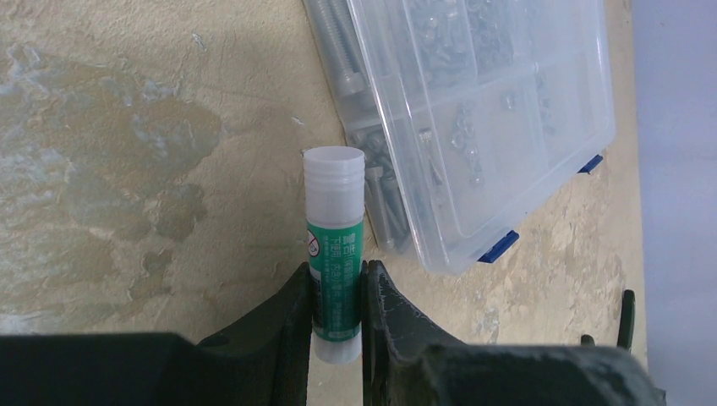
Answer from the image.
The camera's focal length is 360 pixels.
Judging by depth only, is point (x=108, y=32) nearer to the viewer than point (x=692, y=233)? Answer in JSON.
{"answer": true}
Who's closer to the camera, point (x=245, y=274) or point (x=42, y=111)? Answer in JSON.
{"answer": "point (x=42, y=111)"}
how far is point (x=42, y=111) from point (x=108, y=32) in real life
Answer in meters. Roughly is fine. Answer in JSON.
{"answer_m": 0.03}
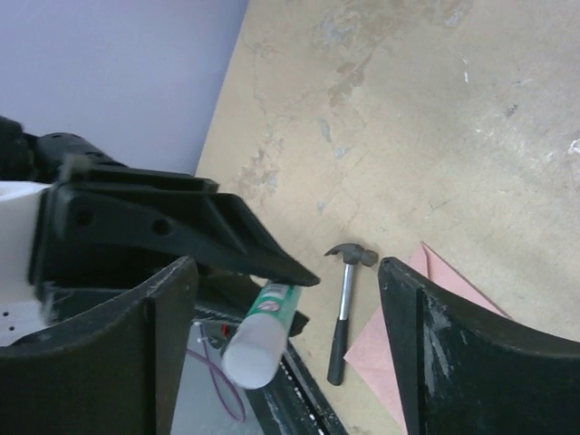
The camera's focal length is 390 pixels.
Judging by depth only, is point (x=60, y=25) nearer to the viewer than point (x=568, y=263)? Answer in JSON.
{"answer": false}
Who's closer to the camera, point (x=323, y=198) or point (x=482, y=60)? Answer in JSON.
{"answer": "point (x=482, y=60)"}
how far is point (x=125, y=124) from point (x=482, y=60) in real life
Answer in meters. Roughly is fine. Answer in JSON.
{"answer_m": 0.60}
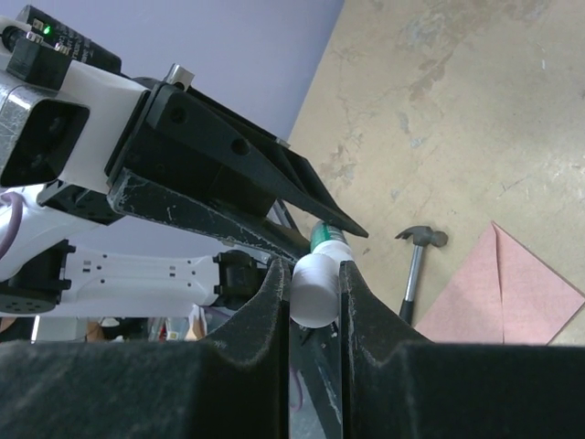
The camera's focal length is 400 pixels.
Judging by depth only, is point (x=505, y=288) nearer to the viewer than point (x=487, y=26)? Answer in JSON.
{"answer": true}
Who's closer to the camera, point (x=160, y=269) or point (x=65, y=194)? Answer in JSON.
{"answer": "point (x=65, y=194)"}
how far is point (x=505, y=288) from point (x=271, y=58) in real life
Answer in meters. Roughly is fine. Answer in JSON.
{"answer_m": 0.58}
